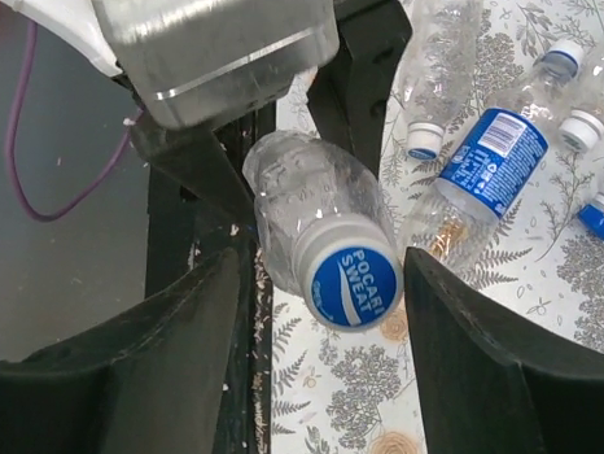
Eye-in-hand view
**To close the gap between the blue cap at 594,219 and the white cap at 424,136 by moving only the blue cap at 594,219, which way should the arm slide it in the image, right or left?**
Left

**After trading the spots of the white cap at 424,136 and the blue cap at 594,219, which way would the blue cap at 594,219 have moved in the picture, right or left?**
Left

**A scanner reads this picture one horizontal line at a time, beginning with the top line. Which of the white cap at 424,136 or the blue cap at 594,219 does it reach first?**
The white cap

